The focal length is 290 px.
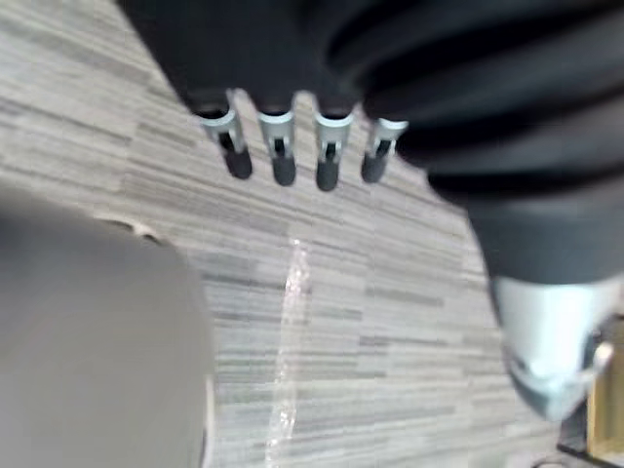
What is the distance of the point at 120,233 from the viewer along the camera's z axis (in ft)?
0.60

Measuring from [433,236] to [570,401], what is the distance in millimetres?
573

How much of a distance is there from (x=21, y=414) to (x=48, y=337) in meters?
0.03

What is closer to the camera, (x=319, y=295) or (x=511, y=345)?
(x=511, y=345)

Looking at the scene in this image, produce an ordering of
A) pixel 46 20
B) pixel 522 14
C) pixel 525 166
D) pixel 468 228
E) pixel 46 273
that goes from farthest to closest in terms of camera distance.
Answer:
pixel 468 228 → pixel 46 20 → pixel 46 273 → pixel 525 166 → pixel 522 14

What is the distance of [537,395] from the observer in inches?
8.46

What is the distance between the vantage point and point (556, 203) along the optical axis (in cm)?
10.5

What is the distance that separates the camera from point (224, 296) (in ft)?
1.72

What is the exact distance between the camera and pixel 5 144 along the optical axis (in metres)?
0.41

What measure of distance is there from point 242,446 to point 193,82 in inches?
23.05

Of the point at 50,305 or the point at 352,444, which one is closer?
the point at 50,305

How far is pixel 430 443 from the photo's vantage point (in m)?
0.71

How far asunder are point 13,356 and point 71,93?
1.685ft

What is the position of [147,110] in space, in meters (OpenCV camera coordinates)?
(-0.285, -0.222, 0.490)

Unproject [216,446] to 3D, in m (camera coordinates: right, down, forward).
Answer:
(-0.174, 0.344, 0.503)

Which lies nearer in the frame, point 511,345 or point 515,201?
point 515,201

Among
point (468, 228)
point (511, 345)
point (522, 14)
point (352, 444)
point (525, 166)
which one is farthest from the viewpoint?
point (468, 228)

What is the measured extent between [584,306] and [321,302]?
477mm

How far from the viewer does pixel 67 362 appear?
4.52 inches

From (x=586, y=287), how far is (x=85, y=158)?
1.955ft

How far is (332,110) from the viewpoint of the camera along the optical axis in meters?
0.16

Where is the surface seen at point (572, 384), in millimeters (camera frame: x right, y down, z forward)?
(173, 96, 200)

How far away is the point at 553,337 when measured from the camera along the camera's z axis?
0.18m
